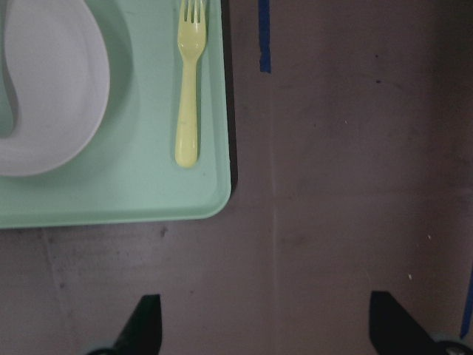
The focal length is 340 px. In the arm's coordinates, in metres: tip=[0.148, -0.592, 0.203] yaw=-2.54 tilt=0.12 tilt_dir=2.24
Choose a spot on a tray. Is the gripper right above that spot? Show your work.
Tray: pixel (126, 177)
Going straight down, the gripper lands at: (249, 191)
Gap right in the picture ~ -0.125 m
Gap up in the picture ~ 0.019 m
Picture right, in the arm's axes = (cos(yaw), sin(yaw)) = (cos(-2.54), sin(-2.54)) = (-0.824, -0.566)
Picture up, in the arm's axes = (-sin(yaw), cos(yaw)) = (0.566, -0.824)
Move = gap right * picture right + gap up * picture up = -0.125 * (-0.824, -0.566) + 0.019 * (0.566, -0.824) = (0.114, 0.055) m
Target = tip + move = (0.148, -0.592) + (0.114, 0.055) = (0.262, -0.537) m
Distance to move = sqrt(0.114**2 + 0.055**2) = 0.127 m
Lined up (within 0.02 m)? 0.127 >= 0.02, so no
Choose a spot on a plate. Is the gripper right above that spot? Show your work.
Plate: pixel (55, 46)
Going straight down, the gripper lands at: (249, 191)
Gap right in the picture ~ -0.174 m
Gap up in the picture ~ 0.146 m
Picture right, in the arm's axes = (cos(yaw), sin(yaw)) = (cos(-2.54), sin(-2.54)) = (-0.824, -0.566)
Picture up, in the arm's axes = (-sin(yaw), cos(yaw)) = (0.566, -0.824)
Move = gap right * picture right + gap up * picture up = -0.174 * (-0.824, -0.566) + 0.146 * (0.566, -0.824) = (0.226, -0.022) m
Target = tip + move = (0.148, -0.592) + (0.226, -0.022) = (0.374, -0.614) m
Distance to move = sqrt(0.226**2 + (-0.022)**2) = 0.227 m
Lined up (within 0.02 m)? 0.227 >= 0.02, so no
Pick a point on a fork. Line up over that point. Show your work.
Fork: pixel (193, 31)
Going straight down, the gripper lands at: (249, 191)
Gap right in the picture ~ -0.047 m
Gap up in the picture ~ 0.154 m
Picture right, in the arm's axes = (cos(yaw), sin(yaw)) = (cos(-2.54), sin(-2.54)) = (-0.824, -0.566)
Picture up, in the arm's axes = (-sin(yaw), cos(yaw)) = (0.566, -0.824)
Move = gap right * picture right + gap up * picture up = -0.047 * (-0.824, -0.566) + 0.154 * (0.566, -0.824) = (0.126, -0.100) m
Target = tip + move = (0.148, -0.592) + (0.126, -0.100) = (0.274, -0.692) m
Distance to move = sqrt(0.126**2 + (-0.100)**2) = 0.161 m
Lined up before moving (within 0.02 m)? 0.161 >= 0.02, so no
